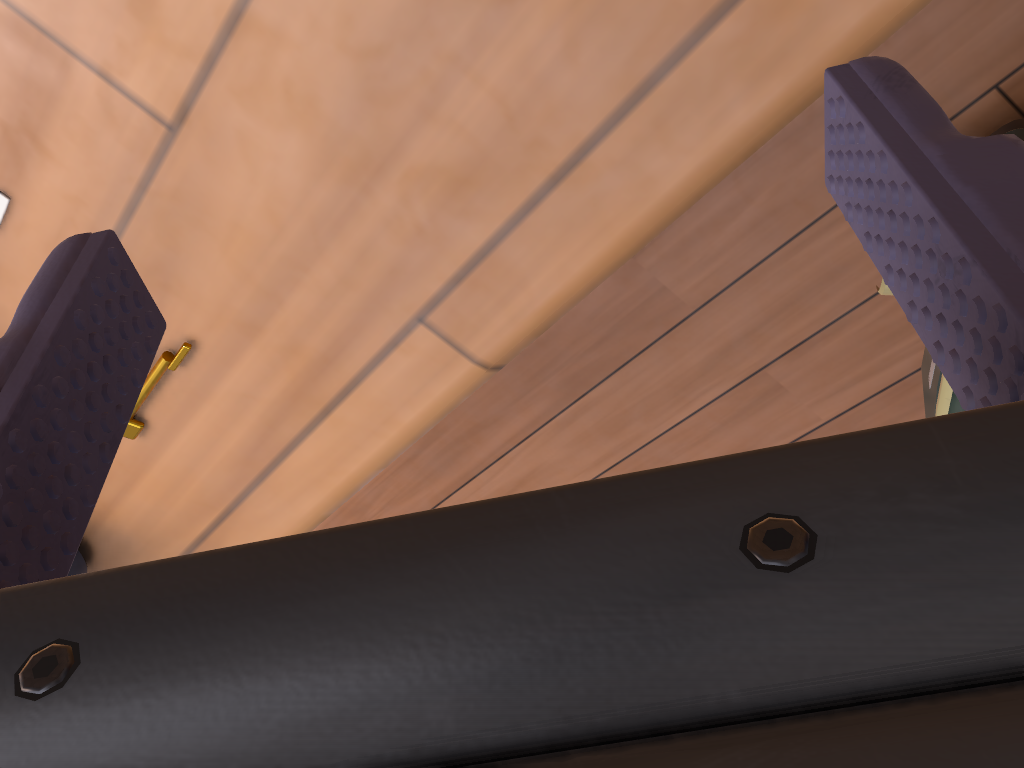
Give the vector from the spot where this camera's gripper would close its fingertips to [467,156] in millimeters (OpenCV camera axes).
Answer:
(-9, -53, 189)

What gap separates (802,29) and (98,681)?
27.6 cm

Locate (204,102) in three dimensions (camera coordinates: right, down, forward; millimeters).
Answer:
(-115, -105, 353)

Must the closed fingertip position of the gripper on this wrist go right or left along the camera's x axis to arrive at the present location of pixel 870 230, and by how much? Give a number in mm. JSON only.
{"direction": "right", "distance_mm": 56}

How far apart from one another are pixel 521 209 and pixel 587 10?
7.7cm

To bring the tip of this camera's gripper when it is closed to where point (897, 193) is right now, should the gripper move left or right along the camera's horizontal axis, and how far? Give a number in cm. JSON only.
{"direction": "right", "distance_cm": 5.4}

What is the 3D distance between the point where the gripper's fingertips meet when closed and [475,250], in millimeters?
217

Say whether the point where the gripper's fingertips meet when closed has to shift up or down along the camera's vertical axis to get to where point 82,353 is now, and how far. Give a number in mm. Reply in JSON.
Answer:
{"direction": "down", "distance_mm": 24}

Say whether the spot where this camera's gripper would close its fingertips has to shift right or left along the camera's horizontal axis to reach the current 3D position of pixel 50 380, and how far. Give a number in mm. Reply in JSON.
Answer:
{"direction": "left", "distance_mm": 54}

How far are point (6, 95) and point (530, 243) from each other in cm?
21.8

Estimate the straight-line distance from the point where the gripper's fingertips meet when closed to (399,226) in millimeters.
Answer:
223

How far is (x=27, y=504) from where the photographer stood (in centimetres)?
11.5

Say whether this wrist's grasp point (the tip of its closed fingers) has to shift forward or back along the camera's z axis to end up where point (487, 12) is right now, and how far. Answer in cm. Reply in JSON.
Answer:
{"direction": "forward", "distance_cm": 15.3}

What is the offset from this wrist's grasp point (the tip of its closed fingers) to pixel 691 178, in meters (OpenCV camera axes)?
(0.068, -0.042, 0.173)

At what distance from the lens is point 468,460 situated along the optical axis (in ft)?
5.263

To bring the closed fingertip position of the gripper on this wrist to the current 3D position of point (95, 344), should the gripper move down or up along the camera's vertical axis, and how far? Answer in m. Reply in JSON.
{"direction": "down", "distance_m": 0.023}

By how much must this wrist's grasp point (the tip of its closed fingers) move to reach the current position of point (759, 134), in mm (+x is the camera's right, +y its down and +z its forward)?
(87, -53, 158)

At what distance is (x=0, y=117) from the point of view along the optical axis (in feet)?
1.259

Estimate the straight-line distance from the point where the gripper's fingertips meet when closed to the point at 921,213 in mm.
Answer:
68

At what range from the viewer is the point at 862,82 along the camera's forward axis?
0.131 metres
